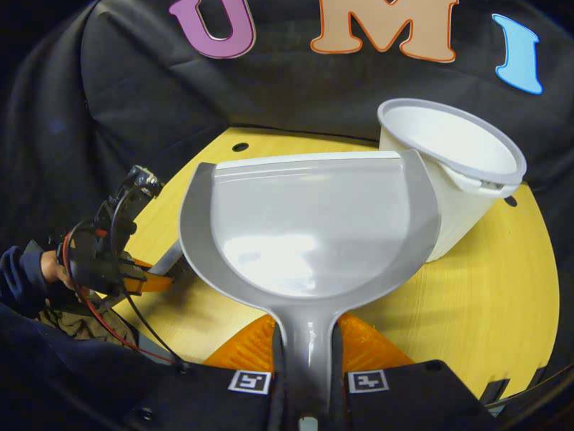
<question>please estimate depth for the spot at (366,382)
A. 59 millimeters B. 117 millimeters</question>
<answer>A</answer>
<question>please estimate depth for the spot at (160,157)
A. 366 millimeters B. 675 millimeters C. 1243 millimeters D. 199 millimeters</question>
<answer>B</answer>
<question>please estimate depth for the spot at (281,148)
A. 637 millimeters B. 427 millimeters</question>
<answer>A</answer>
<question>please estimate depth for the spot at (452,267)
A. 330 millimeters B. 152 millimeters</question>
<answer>A</answer>
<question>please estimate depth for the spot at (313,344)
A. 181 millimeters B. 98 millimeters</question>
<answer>B</answer>
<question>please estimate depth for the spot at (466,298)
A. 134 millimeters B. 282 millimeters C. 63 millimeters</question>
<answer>B</answer>
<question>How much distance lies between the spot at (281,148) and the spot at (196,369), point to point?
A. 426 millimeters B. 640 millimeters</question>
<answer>B</answer>
